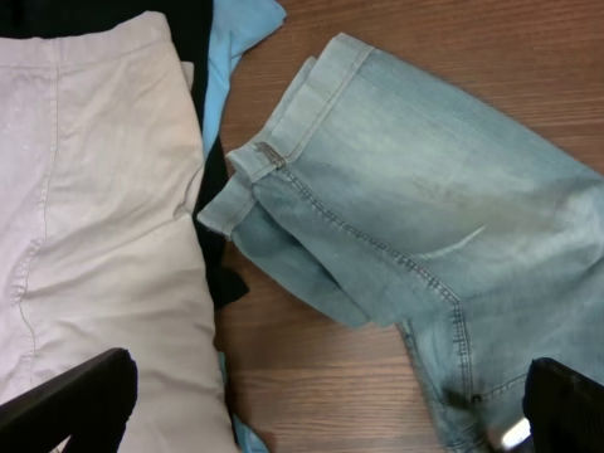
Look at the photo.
Looking at this photo, what's the depth of the spot at (593, 48), in cm? Number only. 38.1
Roughly how far is the spot at (429, 381) from the spot at (232, 88) in the actual scene, in cm? Number only. 33.8
Is the spot at (429, 381) out past 60 cm from the camera? No
Camera distance of the spot at (366, 25), in cm? Number only. 40.0
